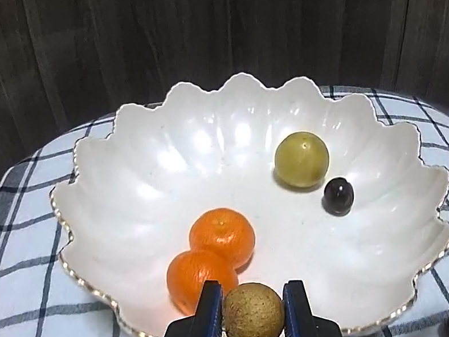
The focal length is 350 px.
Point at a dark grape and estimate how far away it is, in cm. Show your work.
Location: (338, 195)
Opposite edges: (334, 216), (342, 177)
Size in the image = √((342 − 334)² + (216 − 177)²) = 40 px
Actual size ≈ 3.2 cm
Depth = focal length × actual size / size in the image = 350 × 3.2 / 40 = 28.0 cm
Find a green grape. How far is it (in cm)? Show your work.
Location: (302, 159)
Opposite edges: (300, 191), (303, 131)
Size in the image = √((303 − 300)² + (191 − 131)²) = 60 px
Actual size ≈ 5.0 cm
Depth = focal length × actual size / size in the image = 350 × 5.0 / 60 = 29.2 cm
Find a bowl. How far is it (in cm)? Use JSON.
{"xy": [371, 134], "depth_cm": 29.8}
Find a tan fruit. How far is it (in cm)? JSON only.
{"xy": [254, 316], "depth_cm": 10.3}
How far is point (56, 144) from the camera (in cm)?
37.2
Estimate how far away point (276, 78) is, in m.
0.724
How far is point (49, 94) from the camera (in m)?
0.452
